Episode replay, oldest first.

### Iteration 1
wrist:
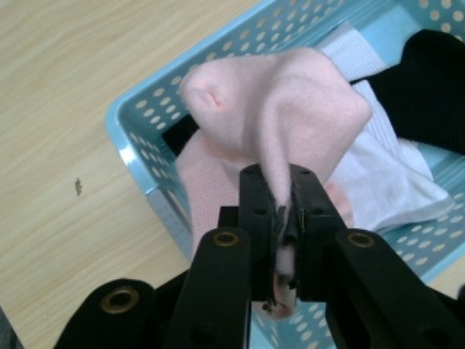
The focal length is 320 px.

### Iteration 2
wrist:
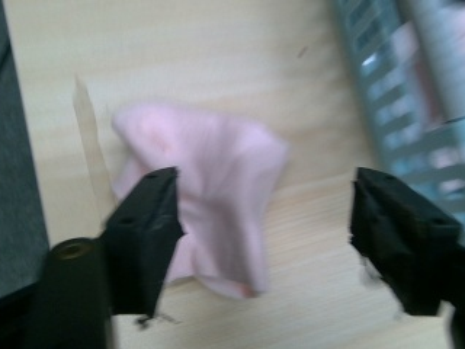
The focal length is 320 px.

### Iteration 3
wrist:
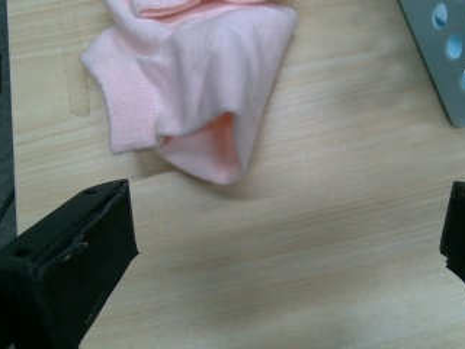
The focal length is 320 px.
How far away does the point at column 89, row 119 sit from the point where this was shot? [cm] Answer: 15.2
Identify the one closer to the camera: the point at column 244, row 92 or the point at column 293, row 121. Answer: point at column 244, row 92
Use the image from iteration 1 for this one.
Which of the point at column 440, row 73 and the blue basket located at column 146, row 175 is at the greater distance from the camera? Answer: point at column 440, row 73
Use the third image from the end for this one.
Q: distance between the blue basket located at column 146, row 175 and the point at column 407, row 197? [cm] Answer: 19.8
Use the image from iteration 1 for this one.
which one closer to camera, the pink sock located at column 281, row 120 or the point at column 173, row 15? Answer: pink sock located at column 281, row 120
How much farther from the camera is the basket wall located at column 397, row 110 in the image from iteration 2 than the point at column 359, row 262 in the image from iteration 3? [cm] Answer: 3.7
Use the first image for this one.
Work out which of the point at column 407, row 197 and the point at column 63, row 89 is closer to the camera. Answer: point at column 407, row 197
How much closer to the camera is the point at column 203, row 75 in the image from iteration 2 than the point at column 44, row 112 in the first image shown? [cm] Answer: 11.7
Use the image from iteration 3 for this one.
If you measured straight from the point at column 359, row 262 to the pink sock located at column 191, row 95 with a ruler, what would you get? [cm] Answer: 9.5
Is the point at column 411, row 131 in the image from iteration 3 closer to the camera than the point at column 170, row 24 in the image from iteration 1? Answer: Yes.
